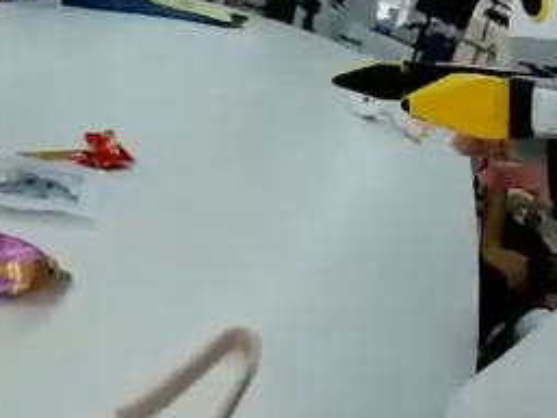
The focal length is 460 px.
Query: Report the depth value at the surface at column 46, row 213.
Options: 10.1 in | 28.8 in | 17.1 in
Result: 10.1 in
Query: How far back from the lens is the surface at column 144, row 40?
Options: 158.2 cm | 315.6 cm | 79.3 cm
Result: 79.3 cm
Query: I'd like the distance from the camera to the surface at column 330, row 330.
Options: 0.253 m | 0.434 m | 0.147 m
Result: 0.253 m
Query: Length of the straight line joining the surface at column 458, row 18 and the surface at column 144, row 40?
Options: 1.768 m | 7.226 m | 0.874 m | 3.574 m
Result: 3.574 m
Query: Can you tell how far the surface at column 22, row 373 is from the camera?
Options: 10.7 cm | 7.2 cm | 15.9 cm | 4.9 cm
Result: 15.9 cm
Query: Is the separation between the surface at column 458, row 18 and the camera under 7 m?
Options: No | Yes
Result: Yes
